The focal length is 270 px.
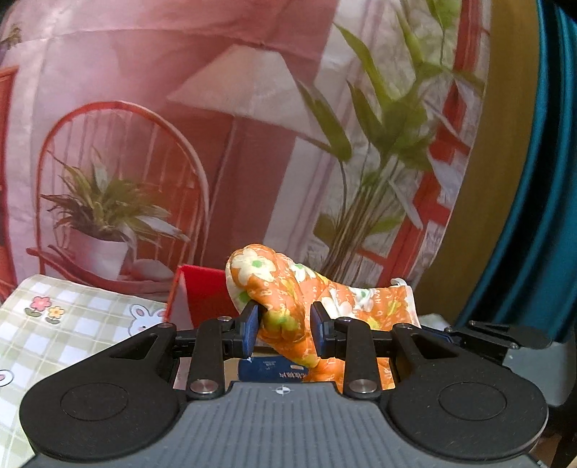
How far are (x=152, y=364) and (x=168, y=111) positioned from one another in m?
0.407

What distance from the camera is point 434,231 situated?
0.525 m

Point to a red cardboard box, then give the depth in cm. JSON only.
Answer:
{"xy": [202, 299], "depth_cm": 31.7}

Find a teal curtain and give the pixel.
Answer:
(541, 216)

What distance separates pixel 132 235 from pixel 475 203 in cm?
74.3

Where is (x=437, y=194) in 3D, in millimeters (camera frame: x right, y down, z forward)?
(326, -102, 498)

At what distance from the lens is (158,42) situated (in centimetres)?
31.1

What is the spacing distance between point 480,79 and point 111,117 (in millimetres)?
737

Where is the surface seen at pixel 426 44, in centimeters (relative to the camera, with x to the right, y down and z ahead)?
(27.6, -38.1, 35.9)

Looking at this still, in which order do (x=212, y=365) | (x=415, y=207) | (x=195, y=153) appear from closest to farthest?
(x=212, y=365) → (x=195, y=153) → (x=415, y=207)

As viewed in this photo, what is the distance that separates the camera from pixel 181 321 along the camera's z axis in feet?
0.891

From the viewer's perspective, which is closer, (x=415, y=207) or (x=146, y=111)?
(x=146, y=111)

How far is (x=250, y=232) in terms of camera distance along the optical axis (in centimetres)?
48.1

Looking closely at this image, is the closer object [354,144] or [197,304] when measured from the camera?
[197,304]

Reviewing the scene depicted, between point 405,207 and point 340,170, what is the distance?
0.545ft

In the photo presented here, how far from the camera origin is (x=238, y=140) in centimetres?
40.2

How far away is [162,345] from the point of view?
79 millimetres

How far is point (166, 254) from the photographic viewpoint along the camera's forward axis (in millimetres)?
461

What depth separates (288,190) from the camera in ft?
1.511
